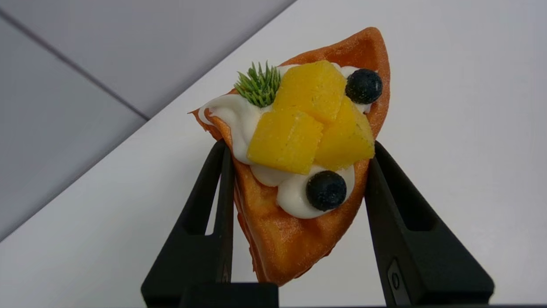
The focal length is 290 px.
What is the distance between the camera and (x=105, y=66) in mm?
227

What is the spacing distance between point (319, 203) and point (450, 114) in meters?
0.231

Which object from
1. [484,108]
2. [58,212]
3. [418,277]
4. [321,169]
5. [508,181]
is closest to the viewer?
[418,277]

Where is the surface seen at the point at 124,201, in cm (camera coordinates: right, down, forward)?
(-14.9, 4.8, 28.5)

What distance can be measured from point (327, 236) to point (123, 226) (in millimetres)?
239

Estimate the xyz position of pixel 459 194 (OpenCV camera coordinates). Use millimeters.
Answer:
(161, 35, 243)

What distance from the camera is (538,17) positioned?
11.05 inches

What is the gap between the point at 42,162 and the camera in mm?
254

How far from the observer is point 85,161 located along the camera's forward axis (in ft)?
0.946

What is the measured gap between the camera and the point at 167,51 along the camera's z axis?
0.845 ft

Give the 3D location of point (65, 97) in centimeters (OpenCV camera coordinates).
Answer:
(-16.3, -4.4, 22.3)

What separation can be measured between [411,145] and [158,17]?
24.3 cm

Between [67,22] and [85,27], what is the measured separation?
0.011 m

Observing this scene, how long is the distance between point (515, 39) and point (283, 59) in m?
0.231

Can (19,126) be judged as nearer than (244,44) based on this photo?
Yes

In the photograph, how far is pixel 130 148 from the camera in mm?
302

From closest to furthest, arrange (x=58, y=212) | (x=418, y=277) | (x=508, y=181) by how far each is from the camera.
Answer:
1. (x=418, y=277)
2. (x=508, y=181)
3. (x=58, y=212)

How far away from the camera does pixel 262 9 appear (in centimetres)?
30.1

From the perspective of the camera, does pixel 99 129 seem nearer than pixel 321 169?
No

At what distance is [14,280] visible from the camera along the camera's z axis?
276 mm

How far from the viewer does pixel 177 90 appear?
30.5cm

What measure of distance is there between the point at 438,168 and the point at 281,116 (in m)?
0.211
